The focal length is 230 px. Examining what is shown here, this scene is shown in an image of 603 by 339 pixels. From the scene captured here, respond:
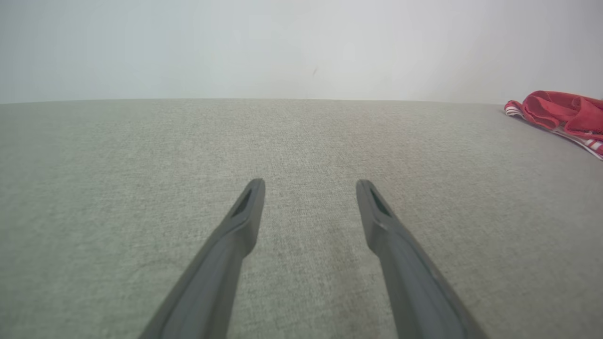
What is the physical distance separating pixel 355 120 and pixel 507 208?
0.493 feet

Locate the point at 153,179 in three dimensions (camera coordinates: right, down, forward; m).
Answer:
(-0.090, 0.010, 0.140)

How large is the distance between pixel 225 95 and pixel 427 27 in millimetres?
460

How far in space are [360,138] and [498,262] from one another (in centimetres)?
13.2

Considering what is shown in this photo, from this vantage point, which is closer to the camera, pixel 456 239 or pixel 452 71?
pixel 456 239

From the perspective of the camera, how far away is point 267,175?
0.152 m

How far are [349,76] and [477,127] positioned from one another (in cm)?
29.9

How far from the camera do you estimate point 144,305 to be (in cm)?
8.5

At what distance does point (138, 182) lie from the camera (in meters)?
0.136

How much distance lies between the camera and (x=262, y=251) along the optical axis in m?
0.107

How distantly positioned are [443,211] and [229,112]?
0.679 ft

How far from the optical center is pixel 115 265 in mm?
95

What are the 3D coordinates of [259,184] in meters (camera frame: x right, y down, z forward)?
(-0.017, 0.010, 0.099)

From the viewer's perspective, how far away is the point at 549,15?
56.3cm

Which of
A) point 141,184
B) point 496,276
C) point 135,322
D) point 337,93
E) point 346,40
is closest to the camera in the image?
point 135,322

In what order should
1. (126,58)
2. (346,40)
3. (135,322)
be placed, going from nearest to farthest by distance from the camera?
(135,322), (126,58), (346,40)

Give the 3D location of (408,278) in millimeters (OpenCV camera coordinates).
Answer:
(30, 32, 62)

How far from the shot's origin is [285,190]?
0.466ft

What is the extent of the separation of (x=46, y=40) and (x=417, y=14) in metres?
0.668

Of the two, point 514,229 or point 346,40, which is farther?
point 346,40

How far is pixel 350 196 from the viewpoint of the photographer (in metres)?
0.145

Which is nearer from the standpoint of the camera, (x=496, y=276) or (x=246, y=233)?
(x=246, y=233)

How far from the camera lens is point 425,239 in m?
0.124
